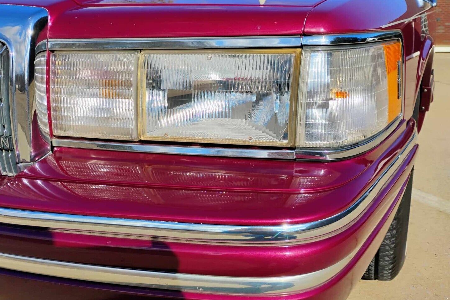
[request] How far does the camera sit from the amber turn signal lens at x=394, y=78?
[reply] The amber turn signal lens at x=394, y=78 has a depth from the camera of 1.37 m.
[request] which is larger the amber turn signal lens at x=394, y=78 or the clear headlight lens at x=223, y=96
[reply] Looking at the amber turn signal lens at x=394, y=78 and the clear headlight lens at x=223, y=96, the one that is larger in reality is the clear headlight lens.
